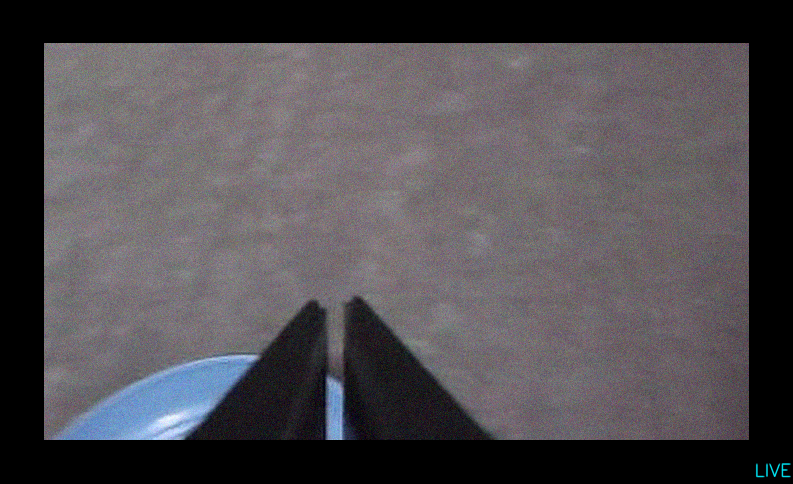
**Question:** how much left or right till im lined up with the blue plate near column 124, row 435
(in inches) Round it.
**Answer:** left by 4 inches

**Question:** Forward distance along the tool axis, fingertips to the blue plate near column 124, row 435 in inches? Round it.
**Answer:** approximately 8 inches

